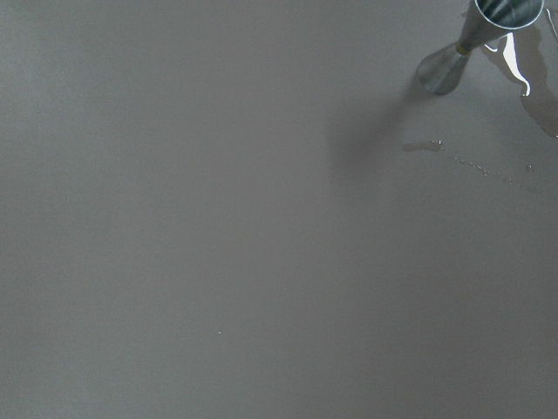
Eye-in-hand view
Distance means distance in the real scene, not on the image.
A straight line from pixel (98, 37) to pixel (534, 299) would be 47.1 centimeters long.
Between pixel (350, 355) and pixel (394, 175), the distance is 16.7 centimeters.
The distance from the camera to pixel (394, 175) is 37.7 centimeters.
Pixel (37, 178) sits 36.4 centimeters from the camera.
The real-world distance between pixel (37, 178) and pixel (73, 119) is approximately 6.3 centimeters.
